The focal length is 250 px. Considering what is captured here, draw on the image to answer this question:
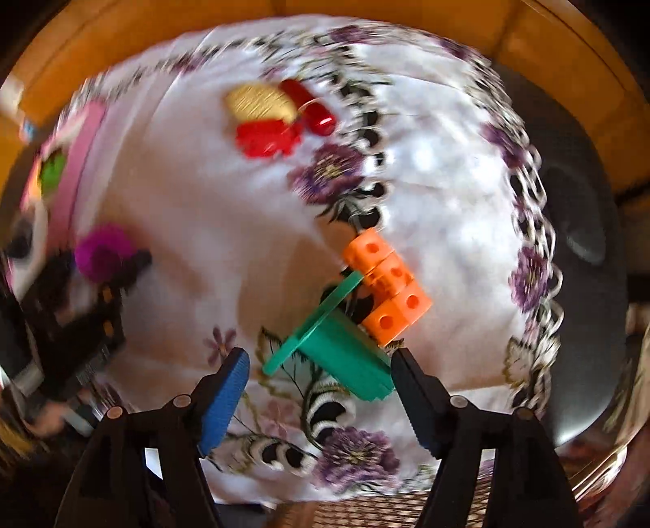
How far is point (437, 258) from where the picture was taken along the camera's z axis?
0.160 meters

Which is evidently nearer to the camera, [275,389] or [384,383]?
[384,383]

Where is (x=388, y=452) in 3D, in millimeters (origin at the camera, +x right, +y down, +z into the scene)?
(49, 118, 142)

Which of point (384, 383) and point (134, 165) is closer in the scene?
point (384, 383)

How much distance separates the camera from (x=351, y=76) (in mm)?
183

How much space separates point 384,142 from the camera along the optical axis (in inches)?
6.82

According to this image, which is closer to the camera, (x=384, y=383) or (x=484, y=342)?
(x=384, y=383)

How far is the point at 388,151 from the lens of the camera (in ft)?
0.564

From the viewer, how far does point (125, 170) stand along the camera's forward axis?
0.177m

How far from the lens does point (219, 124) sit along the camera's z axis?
181 millimetres

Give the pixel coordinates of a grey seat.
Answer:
(581,243)

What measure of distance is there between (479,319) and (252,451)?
0.189m

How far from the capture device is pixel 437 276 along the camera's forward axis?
0.519 ft

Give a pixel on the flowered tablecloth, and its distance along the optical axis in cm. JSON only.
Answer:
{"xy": [203, 203], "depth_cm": 17.1}

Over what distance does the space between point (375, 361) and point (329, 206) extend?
106mm

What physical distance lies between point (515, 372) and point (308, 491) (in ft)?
0.610

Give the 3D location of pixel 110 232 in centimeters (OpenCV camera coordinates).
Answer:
(-15.8, -3.8, 13.7)

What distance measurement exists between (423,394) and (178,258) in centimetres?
17.7

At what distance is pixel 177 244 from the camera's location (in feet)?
0.547
